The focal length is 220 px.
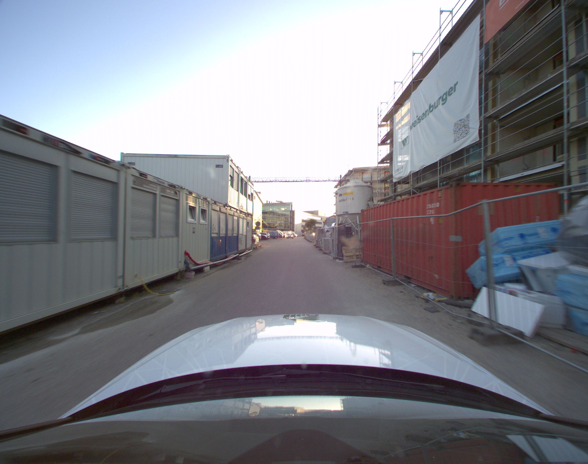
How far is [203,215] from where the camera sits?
9097 millimetres

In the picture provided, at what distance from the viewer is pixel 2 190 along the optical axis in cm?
289

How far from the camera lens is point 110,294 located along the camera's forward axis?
454 centimetres

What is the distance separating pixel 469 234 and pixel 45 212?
7465 mm

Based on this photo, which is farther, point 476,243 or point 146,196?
point 146,196

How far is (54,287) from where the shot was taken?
349 centimetres

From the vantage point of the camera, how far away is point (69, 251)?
12.2 ft

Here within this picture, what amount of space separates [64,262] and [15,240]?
72 cm

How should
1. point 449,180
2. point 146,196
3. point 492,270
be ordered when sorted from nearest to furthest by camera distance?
point 492,270
point 146,196
point 449,180

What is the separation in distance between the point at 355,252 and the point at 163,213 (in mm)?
9084

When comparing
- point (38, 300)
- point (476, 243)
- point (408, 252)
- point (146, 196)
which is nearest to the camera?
point (38, 300)

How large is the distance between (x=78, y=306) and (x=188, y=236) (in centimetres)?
408

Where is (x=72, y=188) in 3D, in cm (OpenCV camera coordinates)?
(-391, -73, 382)

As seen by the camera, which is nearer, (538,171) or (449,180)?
(538,171)

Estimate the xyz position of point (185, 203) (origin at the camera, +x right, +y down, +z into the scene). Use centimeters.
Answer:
(-387, -92, 756)

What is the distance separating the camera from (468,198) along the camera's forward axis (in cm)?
446

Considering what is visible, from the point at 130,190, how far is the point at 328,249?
14.4 m

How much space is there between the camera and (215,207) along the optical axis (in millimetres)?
10441

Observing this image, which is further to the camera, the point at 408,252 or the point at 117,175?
the point at 408,252

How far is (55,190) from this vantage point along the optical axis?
138 inches

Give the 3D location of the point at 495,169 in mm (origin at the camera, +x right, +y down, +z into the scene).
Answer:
(9486, -2901, 10592)

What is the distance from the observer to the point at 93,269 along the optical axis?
13.6 ft

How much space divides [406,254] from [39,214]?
7.96 meters
